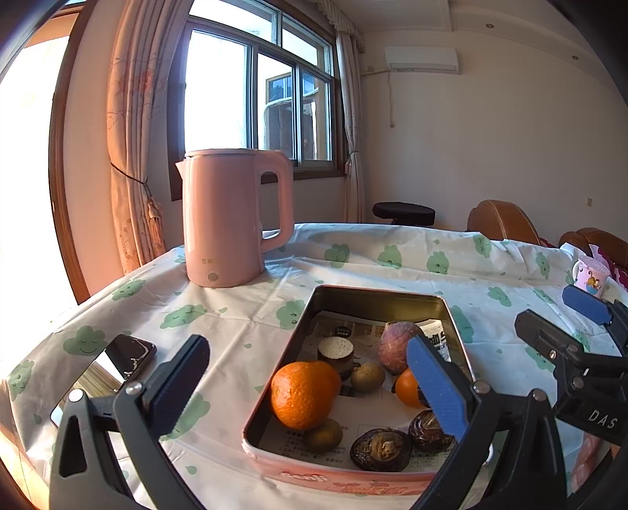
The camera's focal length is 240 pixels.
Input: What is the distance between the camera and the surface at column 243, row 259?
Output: 0.37 meters
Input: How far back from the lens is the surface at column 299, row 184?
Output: 1.72 meters
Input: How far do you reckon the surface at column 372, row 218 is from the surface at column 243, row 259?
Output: 2.32 meters
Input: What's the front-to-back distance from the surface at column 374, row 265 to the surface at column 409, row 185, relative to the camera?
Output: 1.87 meters
